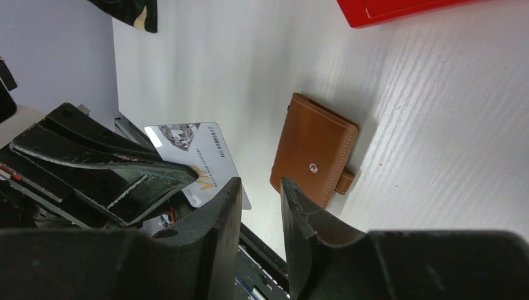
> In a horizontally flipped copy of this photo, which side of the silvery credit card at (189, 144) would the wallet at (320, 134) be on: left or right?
Left
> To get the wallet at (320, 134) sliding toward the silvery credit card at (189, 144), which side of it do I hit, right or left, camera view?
Right
